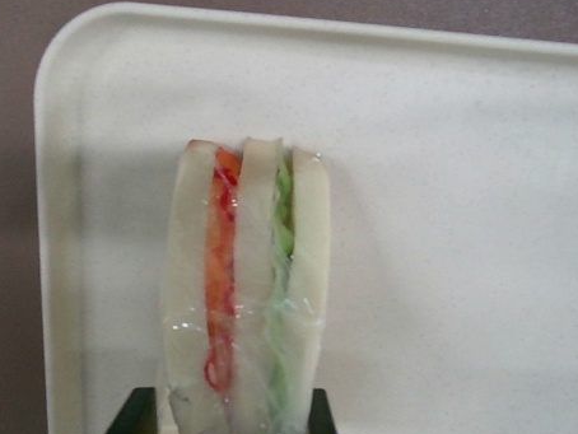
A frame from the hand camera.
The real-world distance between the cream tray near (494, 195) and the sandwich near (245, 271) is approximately 9.6cm.
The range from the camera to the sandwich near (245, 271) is 13.9cm.
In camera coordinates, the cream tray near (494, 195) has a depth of 17.8cm.
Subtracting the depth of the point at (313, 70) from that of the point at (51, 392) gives 3.0cm.
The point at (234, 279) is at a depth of 13.8cm.
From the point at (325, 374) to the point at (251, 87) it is 11.4cm.
